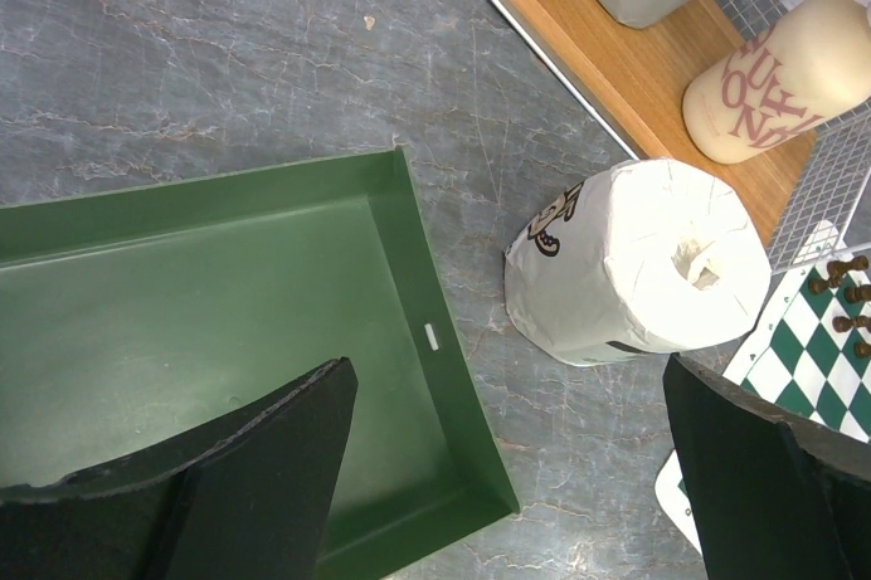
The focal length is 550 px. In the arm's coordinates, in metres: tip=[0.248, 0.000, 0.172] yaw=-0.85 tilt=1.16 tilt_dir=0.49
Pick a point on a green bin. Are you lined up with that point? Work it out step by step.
Green bin: pixel (168, 295)
Where the gripper would land if lowered straight down: (371, 399)
Gap right in the image ≈ -0.099 m
Gap up in the image ≈ 0.047 m
Image right, in the arm's axes = (cos(yaw), sin(yaw)) = (cos(-0.85), sin(-0.85)) = (0.660, -0.751)
Image up, in the arm's axes = (-sin(yaw), cos(yaw)) = (0.751, 0.660)
Move = gap right × image right + gap up × image up = -0.099 × (0.660, -0.751) + 0.047 × (0.751, 0.660) = (-0.030, 0.105) m
Target = tip + move = (0.248, 0.000) + (-0.030, 0.105) = (0.218, 0.105) m
Distance to move = √((-0.030)² + 0.105²) = 0.109 m
Lined up (within 0.02 m)? 0.109 ≥ 0.02, so no
